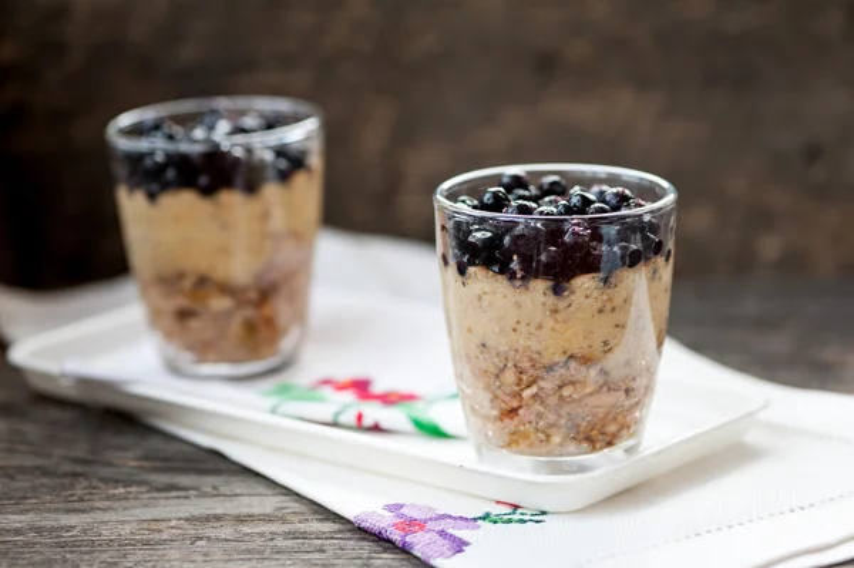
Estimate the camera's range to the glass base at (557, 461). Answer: 62.2 centimeters
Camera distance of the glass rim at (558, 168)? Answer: 66.9 centimeters
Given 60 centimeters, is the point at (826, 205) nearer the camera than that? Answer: no
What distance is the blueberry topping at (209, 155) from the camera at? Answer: 71.7 centimeters
